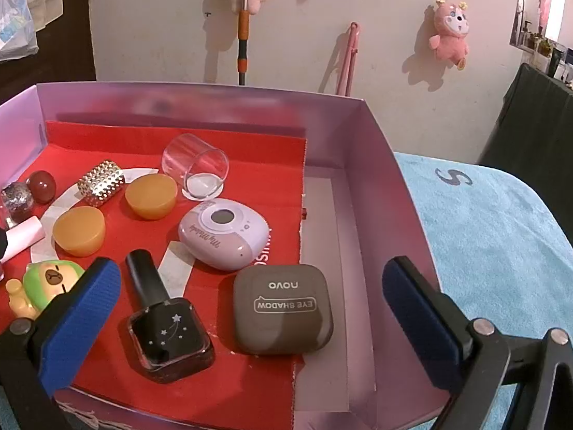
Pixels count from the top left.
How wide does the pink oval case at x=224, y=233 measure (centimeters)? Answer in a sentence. In reality, the pink oval case at x=224, y=233 is 5.1 cm wide.
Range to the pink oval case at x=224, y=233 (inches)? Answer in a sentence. The pink oval case at x=224, y=233 has a depth from the camera of 6.8 in.
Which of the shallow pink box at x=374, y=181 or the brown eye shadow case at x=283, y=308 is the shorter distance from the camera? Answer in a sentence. Measured from the camera, the closer of the shallow pink box at x=374, y=181 and the brown eye shadow case at x=283, y=308 is the brown eye shadow case.
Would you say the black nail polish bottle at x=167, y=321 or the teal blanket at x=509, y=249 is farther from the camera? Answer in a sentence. Checking the black nail polish bottle at x=167, y=321 against the teal blanket at x=509, y=249, the farther from the camera turns out to be the teal blanket.
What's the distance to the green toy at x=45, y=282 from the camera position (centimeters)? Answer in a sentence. The camera sees the green toy at x=45, y=282 at a depth of 12.3 cm.
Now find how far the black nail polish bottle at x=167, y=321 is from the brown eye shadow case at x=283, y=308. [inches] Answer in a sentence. The vector from the brown eye shadow case at x=283, y=308 to the black nail polish bottle at x=167, y=321 has a length of 2.1 in.
